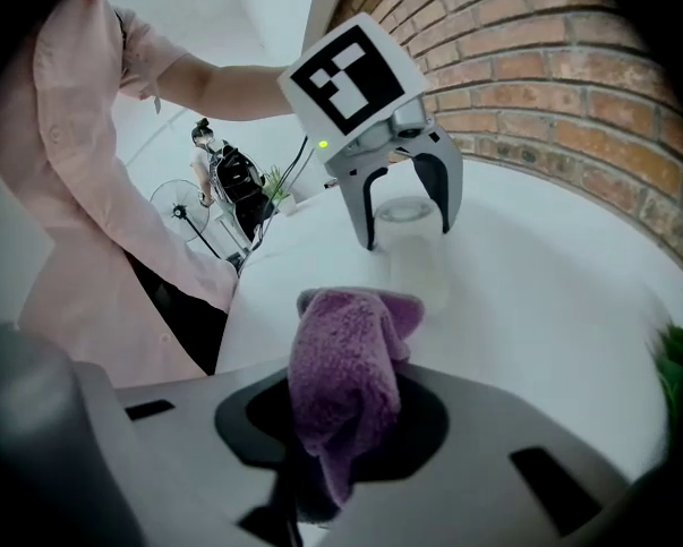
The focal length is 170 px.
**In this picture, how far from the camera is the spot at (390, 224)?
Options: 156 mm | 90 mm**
156 mm

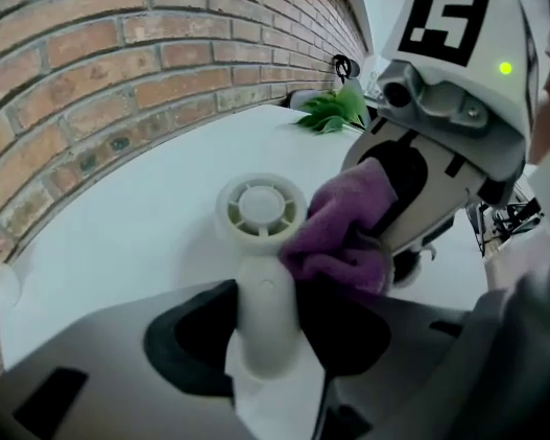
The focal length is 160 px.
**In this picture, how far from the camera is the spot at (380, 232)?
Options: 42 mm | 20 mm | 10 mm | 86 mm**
86 mm

